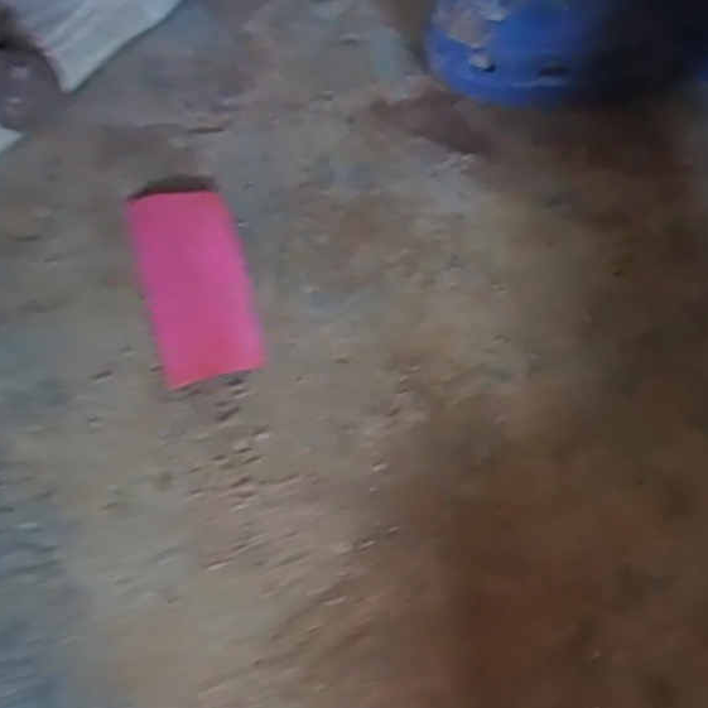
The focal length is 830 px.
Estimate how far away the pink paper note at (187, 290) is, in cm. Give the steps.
Edges: (174, 192), (218, 376)
Actual size ≈ 8.8 cm
Size in pixels = √((218 − 174)² + (376 − 192)²) = 189 px
Distance from the camera = focal length × actual size ÷ size in pixels = 830 × 8.8 ÷ 189 = 38.6 cm
